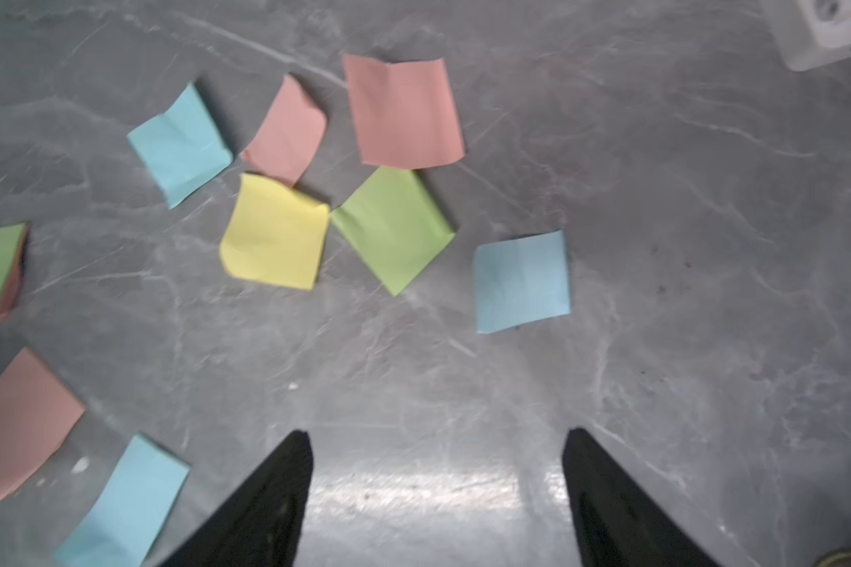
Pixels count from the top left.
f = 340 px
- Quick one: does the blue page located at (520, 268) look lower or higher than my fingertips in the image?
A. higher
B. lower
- A
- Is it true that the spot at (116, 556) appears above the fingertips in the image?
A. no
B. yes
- A
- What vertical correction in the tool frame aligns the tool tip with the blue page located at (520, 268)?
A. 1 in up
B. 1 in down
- B
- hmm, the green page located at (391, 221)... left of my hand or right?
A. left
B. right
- A
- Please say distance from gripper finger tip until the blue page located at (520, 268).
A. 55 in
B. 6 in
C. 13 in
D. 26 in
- B
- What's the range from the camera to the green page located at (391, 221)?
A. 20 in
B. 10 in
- B
